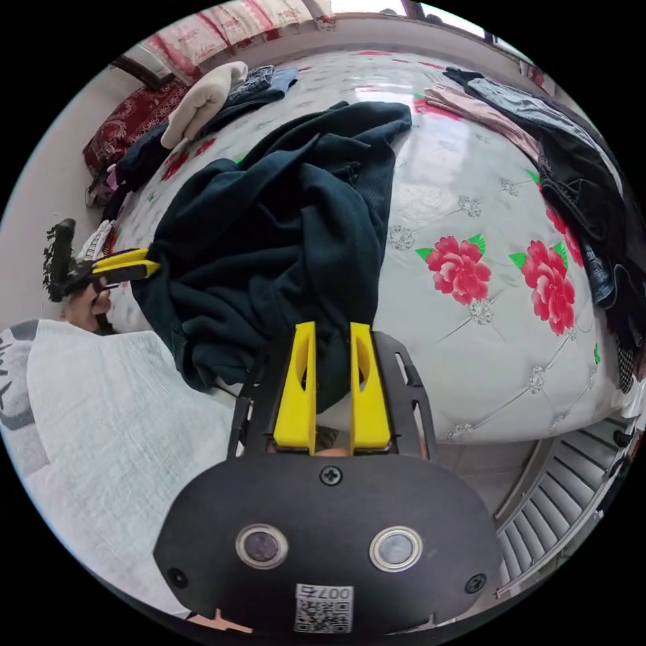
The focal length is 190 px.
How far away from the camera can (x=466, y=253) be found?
19.5 centimetres

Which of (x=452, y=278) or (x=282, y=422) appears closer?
(x=282, y=422)

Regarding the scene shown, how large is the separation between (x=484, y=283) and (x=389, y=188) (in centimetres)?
18.3

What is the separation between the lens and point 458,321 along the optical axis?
0.192 m

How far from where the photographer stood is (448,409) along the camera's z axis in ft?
0.611

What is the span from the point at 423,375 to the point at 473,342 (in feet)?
0.250

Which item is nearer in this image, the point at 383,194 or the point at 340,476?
the point at 340,476

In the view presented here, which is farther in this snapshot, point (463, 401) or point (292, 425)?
point (463, 401)

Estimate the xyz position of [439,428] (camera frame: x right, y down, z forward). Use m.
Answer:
(0.145, 0.123, 0.191)

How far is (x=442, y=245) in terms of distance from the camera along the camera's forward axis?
0.667 feet

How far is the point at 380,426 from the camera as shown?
62mm

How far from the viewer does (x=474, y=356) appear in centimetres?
18.3

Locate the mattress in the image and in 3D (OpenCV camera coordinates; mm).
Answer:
(484, 349), at (197, 23, 180)

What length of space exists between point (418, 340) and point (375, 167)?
253 mm

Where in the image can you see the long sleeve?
[282,214]

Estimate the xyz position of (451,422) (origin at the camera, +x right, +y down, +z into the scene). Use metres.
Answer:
(0.158, 0.113, 0.186)

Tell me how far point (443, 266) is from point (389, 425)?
0.220 m

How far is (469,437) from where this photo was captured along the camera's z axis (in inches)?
7.15

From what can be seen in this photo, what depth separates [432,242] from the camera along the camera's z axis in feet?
0.678
